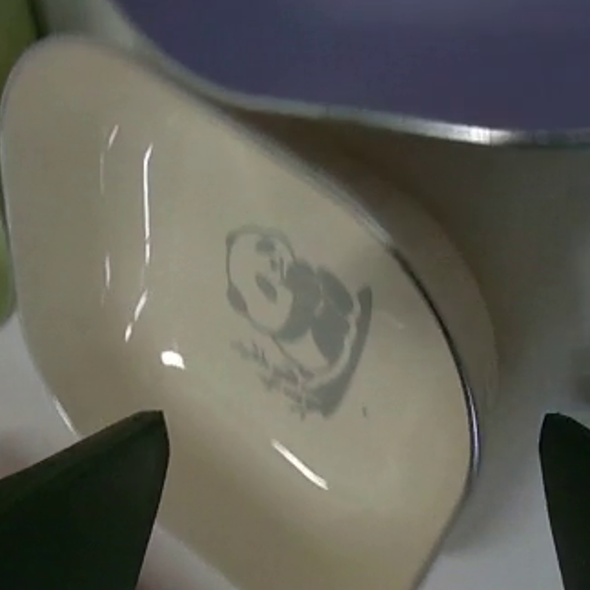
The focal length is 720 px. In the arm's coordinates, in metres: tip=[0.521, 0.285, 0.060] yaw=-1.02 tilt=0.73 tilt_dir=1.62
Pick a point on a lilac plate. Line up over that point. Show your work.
Lilac plate: at (468, 24)
Going straight down, the gripper lands at: (441, 361)
Gap right in the image: about 0.011 m
Gap up in the image: about 0.077 m
Image right, in the arm's axes = (cos(yaw), sin(yaw)) = (cos(-1.02), sin(-1.02)) = (0.523, -0.852)
Image up, in the arm's axes = (-sin(yaw), cos(yaw)) = (0.852, 0.523)
Move = gap right * image right + gap up * image up = 0.011 * (0.523, -0.852) + 0.077 * (0.852, 0.523) = (0.071, 0.031) m
Target = tip + move = (0.521, 0.285) + (0.071, 0.031) = (0.592, 0.316) m
Length of the move = sqrt(0.071^2 + 0.031^2) = 0.077 m
Lined up already (within 0.02 m)? 0.077 >= 0.02, so no
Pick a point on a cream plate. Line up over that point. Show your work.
Cream plate: at (206, 281)
Going straight down, the gripper lands at: (441, 361)
Gap right in the image: about -0.081 m
Gap up in the image: about -0.003 m
Image right, in the arm's axes = (cos(yaw), sin(yaw)) = (cos(-1.02), sin(-1.02)) = (0.523, -0.852)
Image up, in the arm's axes = (-sin(yaw), cos(yaw)) = (0.852, 0.523)
Move = gap right * image right + gap up * image up = -0.081 * (0.523, -0.852) + (-0.003) * (0.852, 0.523) = (-0.045, 0.067) m
Target = tip + move = (0.521, 0.285) + (-0.045, 0.067) = (0.476, 0.352) m
Length of the move = sqrt((-0.045)^2 + 0.067^2) = 0.081 m
Lined up already (within 0.02 m)? 0.081 >= 0.02, so no
